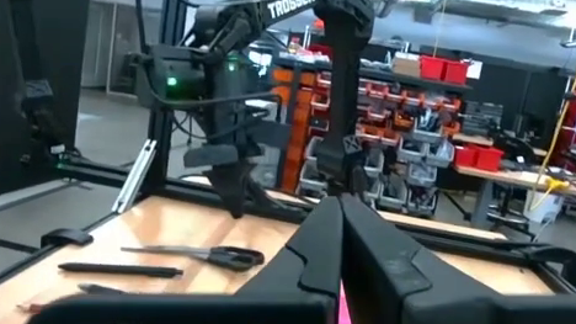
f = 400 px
So how far away from us is the surface at column 287, row 117 in this picture, in m? Answer in a sentence.
Answer: Relative to the camera, the surface at column 287, row 117 sits at a depth of 2.75 meters.
Is the surface at column 104, row 30 or is the surface at column 344, row 125 the farther one from the camera? Answer in a sentence.
Answer: Between the surface at column 104, row 30 and the surface at column 344, row 125, the more distant from the lens is the surface at column 104, row 30.
Okay, the surface at column 507, row 174 versus the surface at column 68, row 21: which one's closer to the camera? Answer in a sentence.
Answer: Between the surface at column 507, row 174 and the surface at column 68, row 21, the lens is nearest to the surface at column 507, row 174.
Estimate how far from the lens the surface at column 457, row 272 is. In m, please. Answer in a sentence.
Answer: Judging by eye, the surface at column 457, row 272 is 0.06 meters from the camera.
How far back from the lens is the surface at column 528, row 83, in m? Answer in a sentence.
Answer: In this image, the depth of the surface at column 528, row 83 is roughly 3.77 meters.
How distant is the surface at column 457, row 272 from the surface at column 528, row 83, in m? Answer in a sentence.
Answer: The 3D distance between the surface at column 528, row 83 and the surface at column 457, row 272 comes to 4.44 meters.
